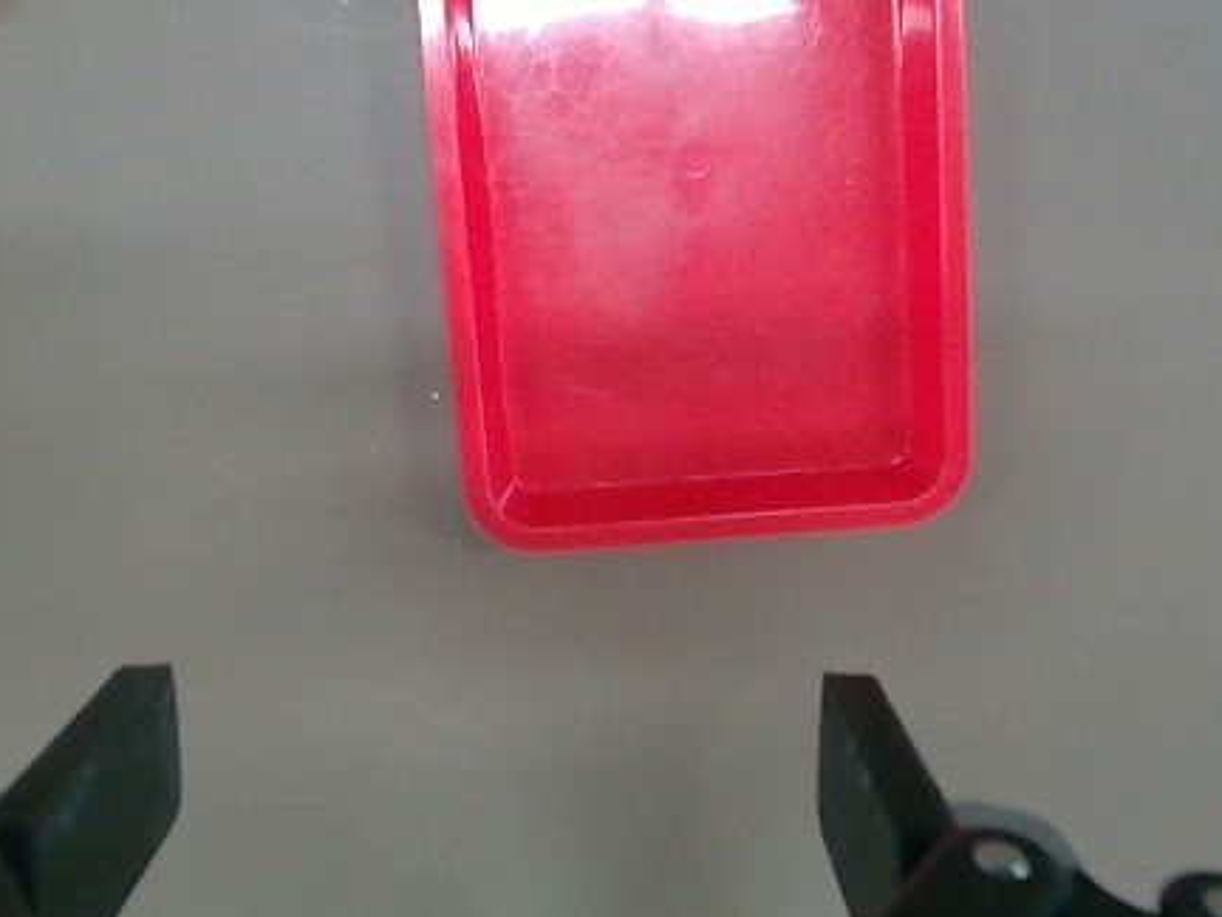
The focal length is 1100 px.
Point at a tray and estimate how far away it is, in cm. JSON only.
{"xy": [697, 75], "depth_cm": 56.3}
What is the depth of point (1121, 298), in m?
0.58
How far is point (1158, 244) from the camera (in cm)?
57.7
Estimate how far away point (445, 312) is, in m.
0.58
